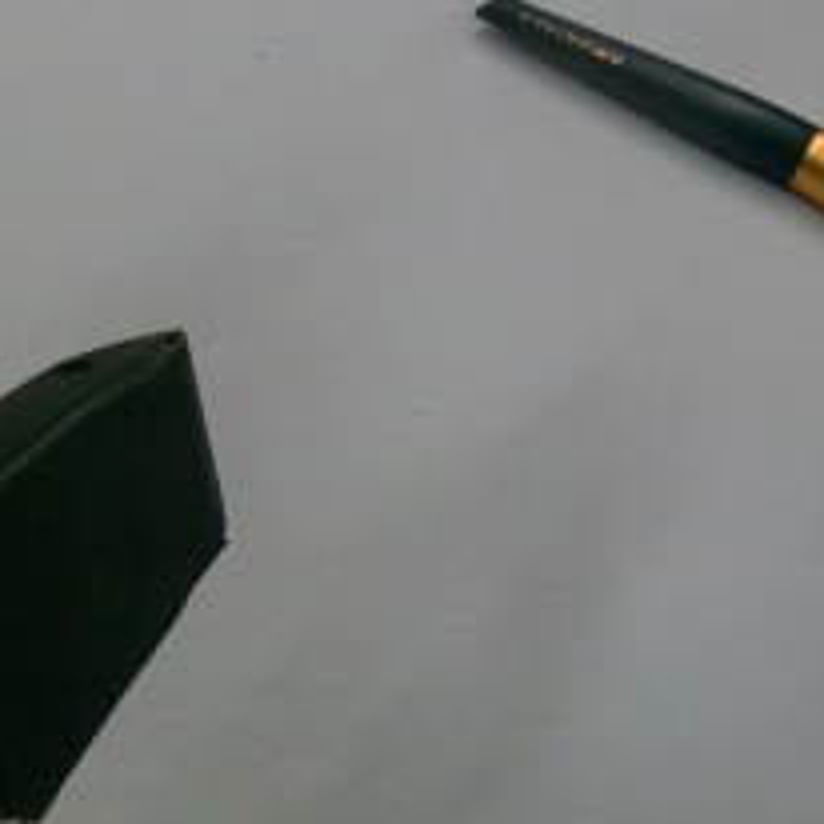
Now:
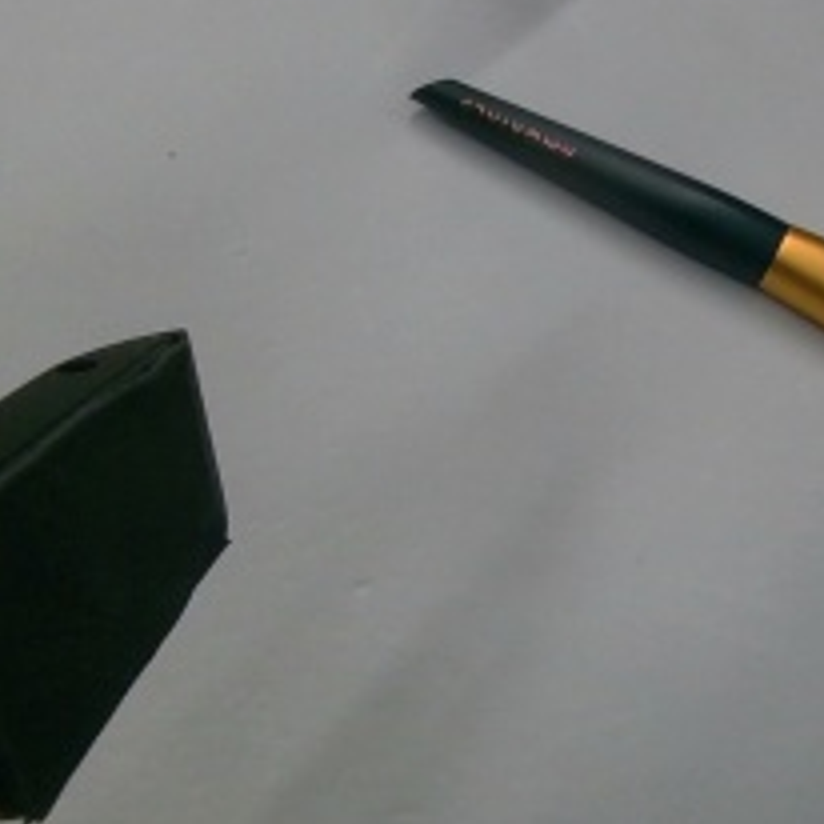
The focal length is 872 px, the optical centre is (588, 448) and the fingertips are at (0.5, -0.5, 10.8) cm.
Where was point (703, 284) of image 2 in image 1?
[741, 191]
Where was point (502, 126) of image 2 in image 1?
[557, 37]
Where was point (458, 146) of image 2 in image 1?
[517, 62]
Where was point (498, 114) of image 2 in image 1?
[553, 27]
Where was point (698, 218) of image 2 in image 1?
[736, 122]
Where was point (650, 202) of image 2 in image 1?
[692, 108]
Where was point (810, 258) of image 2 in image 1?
out of view
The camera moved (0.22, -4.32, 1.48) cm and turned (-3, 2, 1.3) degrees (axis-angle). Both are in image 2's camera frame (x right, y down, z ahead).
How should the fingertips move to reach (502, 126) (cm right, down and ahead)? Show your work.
Match in image 1: (557, 37)
Lens distortion: small
With the camera's turn undone = (557, 37) rotated by (3, -2, -1.3) degrees = (515, -20)
Parallax in y = -20 - 126 = -146 px
Pixels from centre = -20 - 448 = -468 px
Depth = (focal length * move down - pixels from centre * move ahead) / parallax = (872 * (-4.32) - (-468) * 1.48) / (-146) = (-3767.04 - (-692.64)) / (-146) = -3074.4 / (-146) = 21.1 cm
Right of the camera = (x - centre x) * depth / focal length = (502 - 588) * 21.1 / 872 = -2.1 cm
Down from the camera = (y - centre y) * depth / focal length = (126 - 448) * 21.1 / 872 = -7.8 cm
From the fingertips = (right, down, depth) - fingertips = (-2.1, -7.8, 21.1) - (0.5, -0.5, 10.8) = (-2.6, -7.3, 10.3) cm
Would closing now pinch that exact spot? no
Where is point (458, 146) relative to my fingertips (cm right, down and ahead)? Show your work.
Match in image 1: (517, 62)
Lens distortion: small
With the camera's turn undone = (517, 62) rotated by (3, -2, -1.3) degrees = (475, 7)
Parallax in y = 7 - 146 = -139 px
Pixels from centre = 7 - 448 = -441 px
Depth = (focal length * move down - pixels from centre * move ahead) / parallax = (872 * (-4.32) - (-441) * 1.48) / (-139) = (-3767.04 - (-652.68)) / (-139) = -3114.36 / (-139) = 22.4 cm
Right of the camera = (x - centre x) * depth / focal length = (458 - 588) * 22.4 / 872 = -3.3 cm
Down from the camera = (y - centre y) * depth / focal length = (146 - 448) * 22.4 / 872 = -7.8 cm
From the fingertips = (right, down, depth) - fingertips = (-3.3, -7.8, 22.4) - (0.5, -0.5, 10.8) = (-3.8, -7.3, 11.6) cm
Would closing now pinch that exact spot? no
